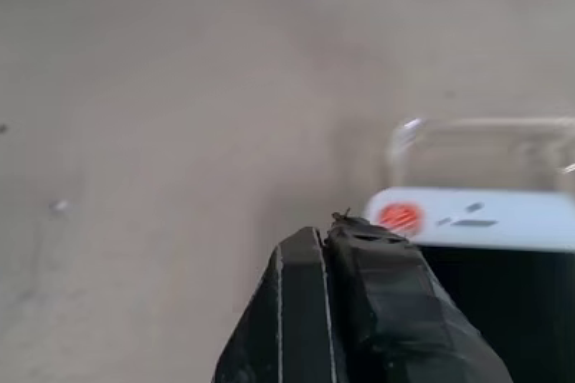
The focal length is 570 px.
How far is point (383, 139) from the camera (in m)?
0.18
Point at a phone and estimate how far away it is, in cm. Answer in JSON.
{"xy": [509, 251], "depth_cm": 13.9}
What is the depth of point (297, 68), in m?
0.19
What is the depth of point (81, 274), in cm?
16.4
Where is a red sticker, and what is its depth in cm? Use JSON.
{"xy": [400, 218], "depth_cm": 14.8}
